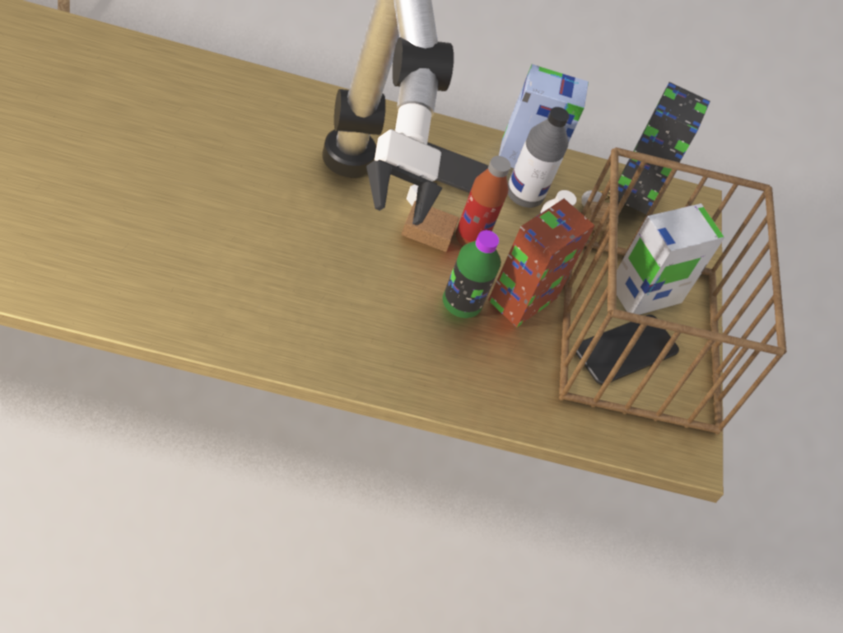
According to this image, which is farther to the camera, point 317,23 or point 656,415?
point 317,23

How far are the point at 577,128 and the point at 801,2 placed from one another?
1.083m

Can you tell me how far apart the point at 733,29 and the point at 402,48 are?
242.8 cm

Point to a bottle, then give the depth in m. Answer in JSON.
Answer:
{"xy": [539, 160], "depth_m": 1.882}

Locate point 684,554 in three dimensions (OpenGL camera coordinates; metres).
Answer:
(0.560, -0.505, -2.615)

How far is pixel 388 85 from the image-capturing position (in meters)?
3.253

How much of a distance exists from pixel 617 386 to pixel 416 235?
1.236ft

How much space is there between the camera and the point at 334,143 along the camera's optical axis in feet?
6.259

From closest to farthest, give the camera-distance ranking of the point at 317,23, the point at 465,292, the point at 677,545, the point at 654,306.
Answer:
the point at 465,292, the point at 654,306, the point at 677,545, the point at 317,23

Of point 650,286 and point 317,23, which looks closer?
point 650,286

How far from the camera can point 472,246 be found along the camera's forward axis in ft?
5.664

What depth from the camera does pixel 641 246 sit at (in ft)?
5.944

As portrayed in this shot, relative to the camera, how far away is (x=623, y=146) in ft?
10.881

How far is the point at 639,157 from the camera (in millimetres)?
1776

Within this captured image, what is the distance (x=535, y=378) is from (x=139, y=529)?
986 mm

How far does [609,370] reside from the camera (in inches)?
70.91

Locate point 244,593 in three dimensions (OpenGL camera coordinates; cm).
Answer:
(-33.7, -52.9, -234.9)

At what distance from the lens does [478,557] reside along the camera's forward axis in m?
2.503
